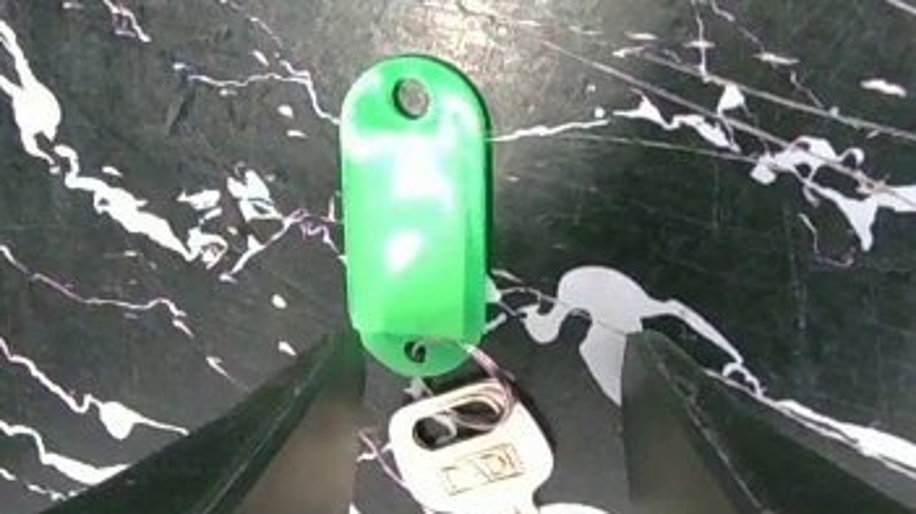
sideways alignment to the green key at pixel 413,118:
1.1 centimetres left
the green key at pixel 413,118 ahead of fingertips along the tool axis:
2.7 centimetres
